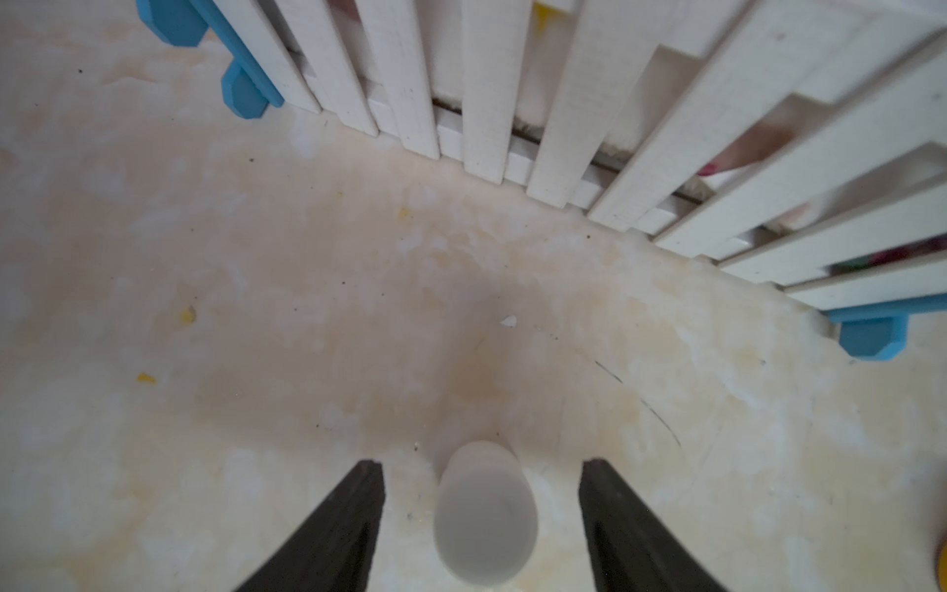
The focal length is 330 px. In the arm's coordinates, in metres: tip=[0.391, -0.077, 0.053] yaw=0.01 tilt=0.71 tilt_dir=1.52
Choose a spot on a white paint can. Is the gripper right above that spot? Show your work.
White paint can: at (484, 517)
Spot straight below the gripper: (476, 468)
Gap right in the image ≈ 0.002 m
Gap up in the image ≈ -0.014 m
Image right, in the arm's axes = (cos(yaw), sin(yaw)) = (cos(0.01), sin(0.01)) = (1.000, 0.010)
Image up, in the arm's axes = (-sin(yaw), cos(yaw)) = (-0.010, 1.000)
Move = gap right × image right + gap up × image up = 0.002 × (1.000, 0.010) + (-0.014) × (-0.010, 1.000) = (0.002, -0.014) m
Target = tip + move = (0.391, -0.077) + (0.002, -0.014) = (0.393, -0.091) m
Distance to move = √(0.002² + (-0.014)²) = 0.014 m
Lined up (within 0.02 m)? 0.014 < 0.02, so yes
